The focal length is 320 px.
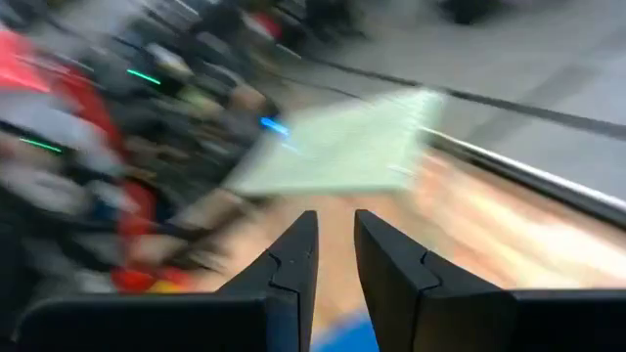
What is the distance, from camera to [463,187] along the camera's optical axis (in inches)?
20.72

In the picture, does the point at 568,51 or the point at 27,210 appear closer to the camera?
the point at 27,210

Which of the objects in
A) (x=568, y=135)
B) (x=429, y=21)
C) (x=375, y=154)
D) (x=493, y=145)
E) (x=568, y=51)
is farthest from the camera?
(x=429, y=21)

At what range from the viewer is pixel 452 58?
2772 millimetres

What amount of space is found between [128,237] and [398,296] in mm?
731

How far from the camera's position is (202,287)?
63.7 cm

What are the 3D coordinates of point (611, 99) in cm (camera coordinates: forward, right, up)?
(160.8, 153.9, 37.5)

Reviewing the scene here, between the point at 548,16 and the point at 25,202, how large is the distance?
3418mm

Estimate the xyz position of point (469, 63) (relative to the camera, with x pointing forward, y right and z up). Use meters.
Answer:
(2.567, 1.280, 0.893)

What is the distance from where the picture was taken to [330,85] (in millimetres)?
3637

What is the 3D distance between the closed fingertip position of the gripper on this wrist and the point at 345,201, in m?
0.536

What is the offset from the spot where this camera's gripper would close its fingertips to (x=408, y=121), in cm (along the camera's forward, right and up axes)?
(36.4, 13.3, 9.4)

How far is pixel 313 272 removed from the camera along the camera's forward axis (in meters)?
0.081

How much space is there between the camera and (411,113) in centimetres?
48.6

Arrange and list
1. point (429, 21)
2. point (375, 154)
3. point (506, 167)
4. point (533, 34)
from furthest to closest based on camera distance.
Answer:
point (429, 21), point (533, 34), point (506, 167), point (375, 154)

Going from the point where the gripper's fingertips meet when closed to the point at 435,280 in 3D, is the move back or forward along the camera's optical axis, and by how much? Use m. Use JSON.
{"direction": "back", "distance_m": 0.047}

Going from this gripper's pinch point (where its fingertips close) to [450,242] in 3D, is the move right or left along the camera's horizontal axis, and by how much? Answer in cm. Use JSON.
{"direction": "right", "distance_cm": 19.1}

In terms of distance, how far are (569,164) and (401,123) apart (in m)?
1.423

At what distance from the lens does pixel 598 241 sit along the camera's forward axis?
37.0 centimetres

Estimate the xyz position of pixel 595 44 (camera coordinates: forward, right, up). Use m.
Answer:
(2.008, 1.815, 0.820)

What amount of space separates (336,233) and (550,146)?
1.536 m

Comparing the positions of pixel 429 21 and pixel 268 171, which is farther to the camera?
pixel 429 21

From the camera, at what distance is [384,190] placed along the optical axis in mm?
384

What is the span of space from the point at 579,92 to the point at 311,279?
229.3 cm

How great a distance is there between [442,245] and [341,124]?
0.848 feet

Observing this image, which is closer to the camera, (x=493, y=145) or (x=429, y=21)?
(x=493, y=145)

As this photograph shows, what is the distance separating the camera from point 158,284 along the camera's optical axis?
65.1 cm
